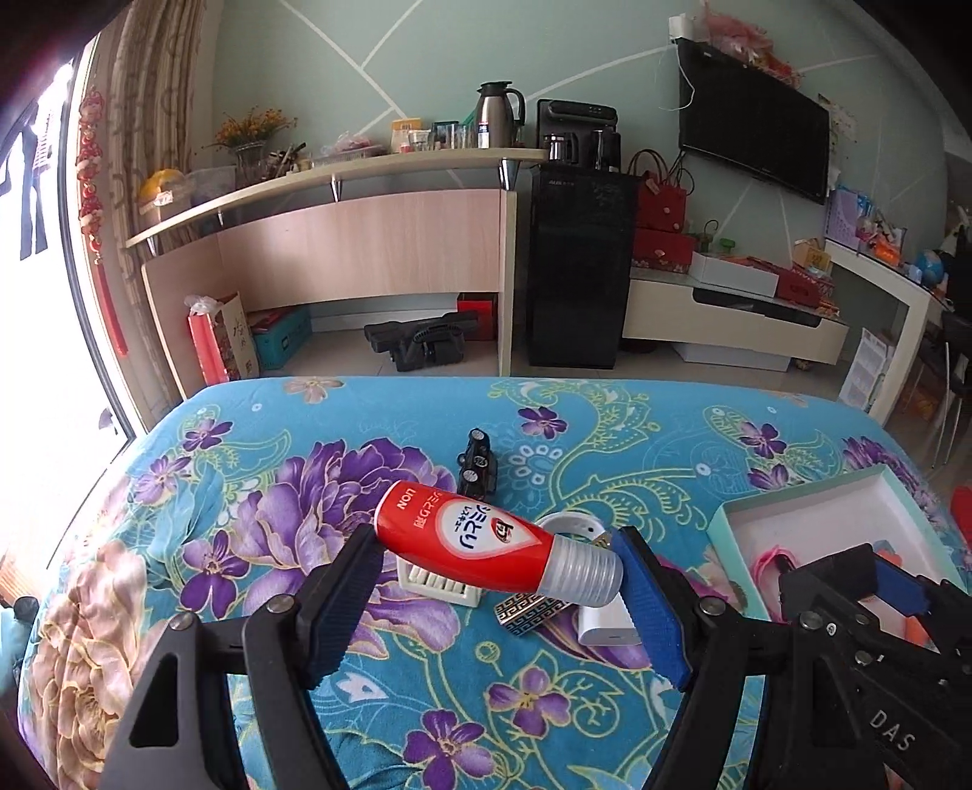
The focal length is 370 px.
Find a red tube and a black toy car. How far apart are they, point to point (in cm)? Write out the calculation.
Red tube: pixel (460, 538), depth ≈ 10.1 cm
Black toy car: pixel (477, 465), depth ≈ 27.1 cm
Gap in the image plane ≈ 0.5 cm
Depth gap = 27.1 − 10.1 = 17.0 cm
Total distance = √(gap in the image plane² + depth gap²) = √(0.5² + 17.0²) = 17.0 cm
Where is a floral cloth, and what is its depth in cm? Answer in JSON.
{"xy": [248, 489], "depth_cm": 27.5}
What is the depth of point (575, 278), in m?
1.146
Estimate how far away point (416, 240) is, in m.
1.218
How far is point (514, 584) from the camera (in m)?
0.099
